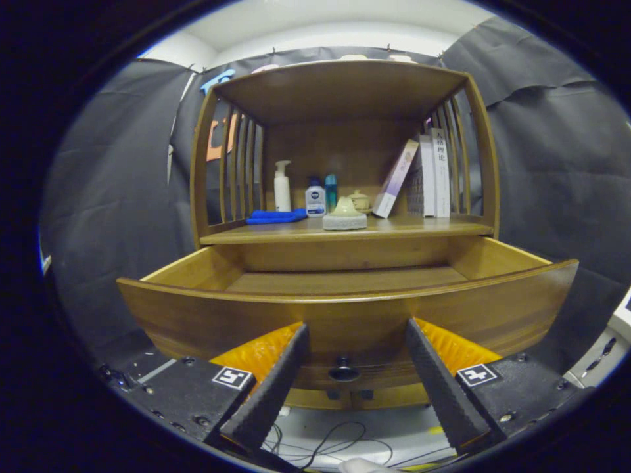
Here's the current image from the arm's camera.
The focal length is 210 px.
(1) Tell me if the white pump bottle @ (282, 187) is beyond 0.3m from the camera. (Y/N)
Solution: Y
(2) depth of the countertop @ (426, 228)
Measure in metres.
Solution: 0.313m
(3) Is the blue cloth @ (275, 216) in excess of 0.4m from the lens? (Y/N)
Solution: Y
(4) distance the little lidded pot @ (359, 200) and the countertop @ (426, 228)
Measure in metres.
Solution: 0.268m
